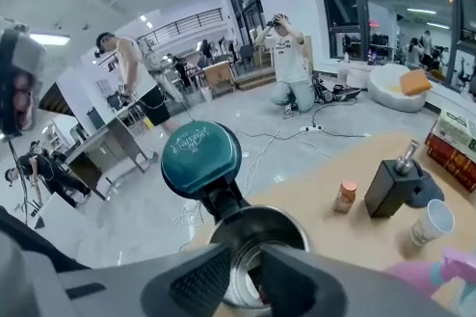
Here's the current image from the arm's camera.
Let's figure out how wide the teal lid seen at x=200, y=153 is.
about 7.9 centimeters
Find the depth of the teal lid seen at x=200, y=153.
about 13.6 centimeters
